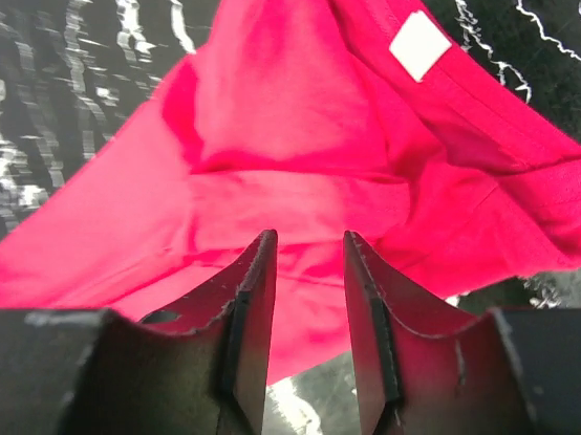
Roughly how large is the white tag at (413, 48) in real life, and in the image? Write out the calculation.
Physical span ~ 2.7 cm
Opposite edges: (401, 63), (434, 25)
Apparent span = sqrt((434 - 401)**2 + (63 - 25)**2) = 50 px
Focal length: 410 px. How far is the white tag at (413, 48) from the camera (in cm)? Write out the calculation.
Depth = focal length * physical span / apparent span = 410 * 2.7 / 50 = 22.1 cm
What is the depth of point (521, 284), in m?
0.222
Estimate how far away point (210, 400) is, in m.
0.061
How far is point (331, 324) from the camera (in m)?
0.263
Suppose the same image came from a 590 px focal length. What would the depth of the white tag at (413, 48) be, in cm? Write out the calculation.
Depth = focal length * physical span / apparent span = 590 * 2.7 / 50 = 31.9 cm
